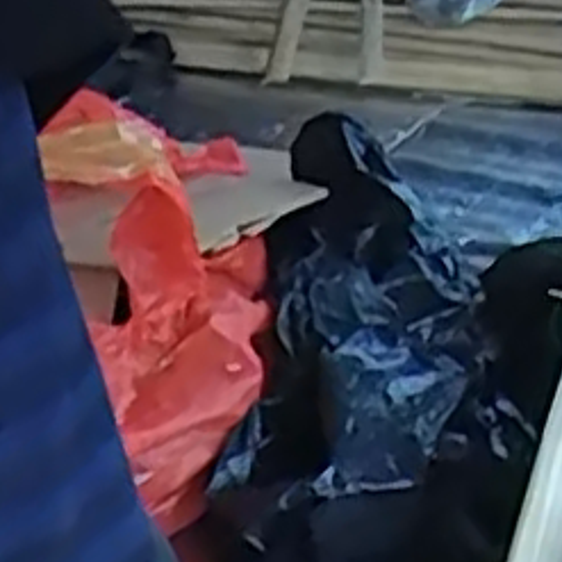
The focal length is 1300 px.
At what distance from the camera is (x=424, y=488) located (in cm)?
69.7

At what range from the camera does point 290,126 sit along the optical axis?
1.519 m

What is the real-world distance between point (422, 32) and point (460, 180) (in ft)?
0.916

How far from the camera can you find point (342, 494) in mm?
690

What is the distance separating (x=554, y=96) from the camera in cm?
147.4

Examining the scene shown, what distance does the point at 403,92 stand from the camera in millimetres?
1565

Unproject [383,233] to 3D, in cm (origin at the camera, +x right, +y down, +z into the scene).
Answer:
(7.3, -3.4, 93.1)

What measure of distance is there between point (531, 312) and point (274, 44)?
26.57 inches

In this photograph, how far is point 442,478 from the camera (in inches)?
27.54

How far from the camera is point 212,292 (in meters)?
0.829

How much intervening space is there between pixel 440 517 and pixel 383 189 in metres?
0.337

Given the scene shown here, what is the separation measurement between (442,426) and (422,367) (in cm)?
10.4

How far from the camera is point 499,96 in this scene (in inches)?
59.16

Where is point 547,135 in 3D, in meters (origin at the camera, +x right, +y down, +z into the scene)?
(0.293, -0.161, 1.423)

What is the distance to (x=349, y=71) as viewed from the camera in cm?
158.1

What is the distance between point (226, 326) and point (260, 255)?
136mm

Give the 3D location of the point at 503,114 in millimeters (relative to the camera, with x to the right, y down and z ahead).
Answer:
(255, -190, 1484)

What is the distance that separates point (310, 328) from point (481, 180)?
53.2 centimetres
